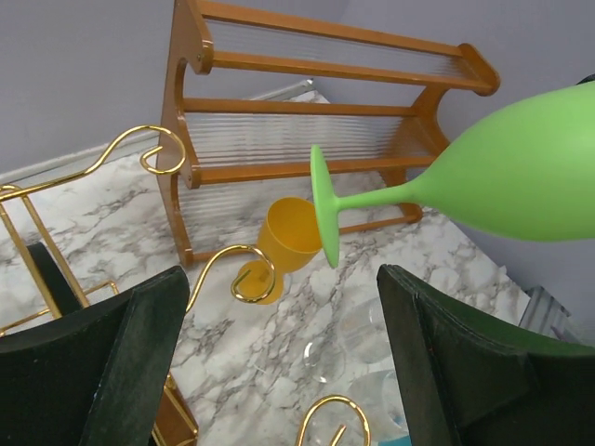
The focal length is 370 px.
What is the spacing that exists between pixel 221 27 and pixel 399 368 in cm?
41.5

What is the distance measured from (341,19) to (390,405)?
31.93 inches

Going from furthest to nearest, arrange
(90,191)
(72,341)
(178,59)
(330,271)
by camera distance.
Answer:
(330,271), (90,191), (178,59), (72,341)

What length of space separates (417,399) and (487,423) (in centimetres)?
4.0

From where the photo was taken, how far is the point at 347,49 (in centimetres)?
50.2

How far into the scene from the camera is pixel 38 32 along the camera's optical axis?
41.2 centimetres

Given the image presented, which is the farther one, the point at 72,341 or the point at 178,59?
the point at 178,59

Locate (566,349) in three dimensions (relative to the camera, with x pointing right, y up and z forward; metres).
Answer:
(0.046, -0.021, 0.063)

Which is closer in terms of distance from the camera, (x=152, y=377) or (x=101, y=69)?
(x=152, y=377)

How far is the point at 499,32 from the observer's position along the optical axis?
25.90 inches

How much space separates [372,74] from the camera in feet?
1.48

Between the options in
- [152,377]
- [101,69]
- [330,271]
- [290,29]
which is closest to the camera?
[152,377]

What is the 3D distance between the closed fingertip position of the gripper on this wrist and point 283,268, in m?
0.32

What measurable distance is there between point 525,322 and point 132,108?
855 millimetres

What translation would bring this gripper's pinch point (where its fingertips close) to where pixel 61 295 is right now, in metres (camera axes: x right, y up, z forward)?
(-0.125, -0.019, 0.050)

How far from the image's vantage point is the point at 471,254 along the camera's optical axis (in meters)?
0.81

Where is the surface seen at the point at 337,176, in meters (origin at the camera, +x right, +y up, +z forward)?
(0.076, 0.110, 0.772)

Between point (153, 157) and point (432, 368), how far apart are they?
0.62m

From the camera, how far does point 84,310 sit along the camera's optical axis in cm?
9.5

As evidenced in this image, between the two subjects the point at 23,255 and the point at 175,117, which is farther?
the point at 175,117

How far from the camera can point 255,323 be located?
1.747 feet

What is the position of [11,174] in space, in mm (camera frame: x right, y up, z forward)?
(-412, 76, 513)

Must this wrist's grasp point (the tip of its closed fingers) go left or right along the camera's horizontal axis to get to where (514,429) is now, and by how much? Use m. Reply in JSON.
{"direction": "right", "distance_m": 0.045}

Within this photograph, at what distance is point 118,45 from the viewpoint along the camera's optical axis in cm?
49.2

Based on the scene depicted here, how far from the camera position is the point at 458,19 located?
0.69 metres

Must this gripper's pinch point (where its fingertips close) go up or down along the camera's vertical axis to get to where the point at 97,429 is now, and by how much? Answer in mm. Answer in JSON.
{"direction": "down", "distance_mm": 28}

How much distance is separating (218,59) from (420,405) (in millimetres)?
347
